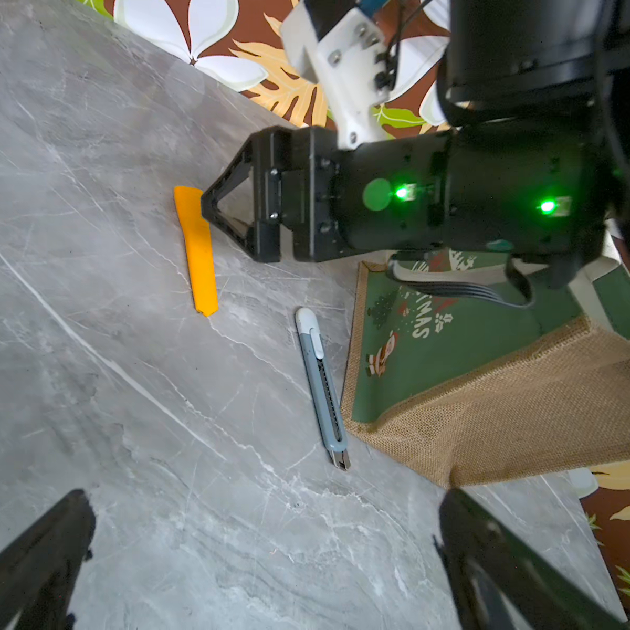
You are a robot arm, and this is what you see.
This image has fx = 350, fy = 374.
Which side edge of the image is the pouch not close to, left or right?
left
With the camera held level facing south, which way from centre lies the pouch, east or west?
west
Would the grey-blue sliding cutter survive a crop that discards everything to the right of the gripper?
no
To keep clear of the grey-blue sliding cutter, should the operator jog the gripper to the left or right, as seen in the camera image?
left
